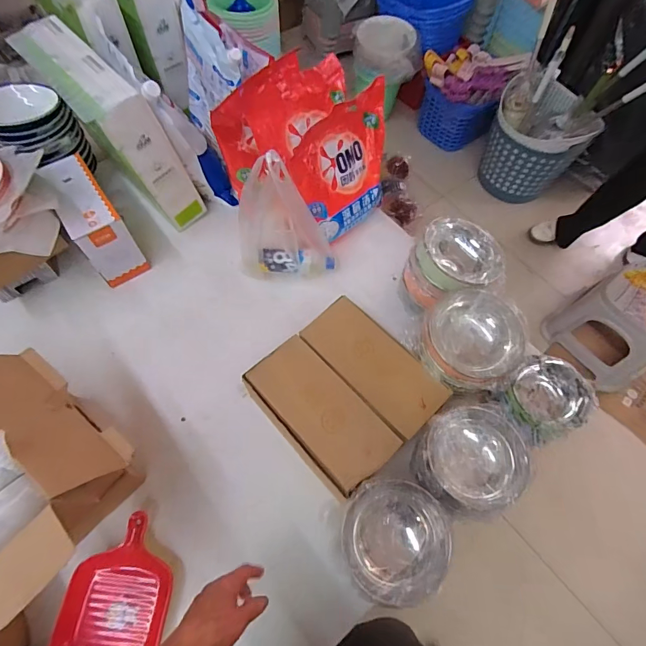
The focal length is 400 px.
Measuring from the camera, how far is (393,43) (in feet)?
5.68

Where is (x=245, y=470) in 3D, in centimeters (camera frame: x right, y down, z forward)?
(-14.9, 28.4, 76.9)

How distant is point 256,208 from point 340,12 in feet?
5.85

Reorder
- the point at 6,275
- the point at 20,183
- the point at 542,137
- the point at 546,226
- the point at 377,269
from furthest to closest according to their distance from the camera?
the point at 546,226 → the point at 542,137 → the point at 377,269 → the point at 6,275 → the point at 20,183

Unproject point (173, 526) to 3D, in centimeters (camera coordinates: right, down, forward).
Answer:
(-26.6, 36.2, 71.2)

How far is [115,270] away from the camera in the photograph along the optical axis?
2.889 feet

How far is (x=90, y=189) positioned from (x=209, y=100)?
363 millimetres

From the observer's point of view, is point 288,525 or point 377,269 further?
point 377,269

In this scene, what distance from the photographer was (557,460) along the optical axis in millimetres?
1345

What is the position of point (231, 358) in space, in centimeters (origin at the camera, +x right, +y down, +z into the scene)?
(-19.7, 7.5, 85.6)

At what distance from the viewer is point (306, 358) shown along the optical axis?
71.7 cm

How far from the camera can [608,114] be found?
1.49 m

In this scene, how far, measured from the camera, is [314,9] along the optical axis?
2053 millimetres

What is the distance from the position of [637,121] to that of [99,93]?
1.79 m

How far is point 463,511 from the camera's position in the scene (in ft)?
1.93

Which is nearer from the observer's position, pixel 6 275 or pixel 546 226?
pixel 6 275

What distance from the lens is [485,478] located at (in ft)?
2.08

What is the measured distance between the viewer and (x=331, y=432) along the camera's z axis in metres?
0.67

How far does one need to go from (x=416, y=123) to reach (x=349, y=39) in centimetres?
48.0

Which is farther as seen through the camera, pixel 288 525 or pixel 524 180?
pixel 524 180

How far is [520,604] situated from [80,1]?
5.754 feet

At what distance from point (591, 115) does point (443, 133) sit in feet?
1.95

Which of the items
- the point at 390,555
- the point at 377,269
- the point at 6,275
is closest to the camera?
the point at 390,555
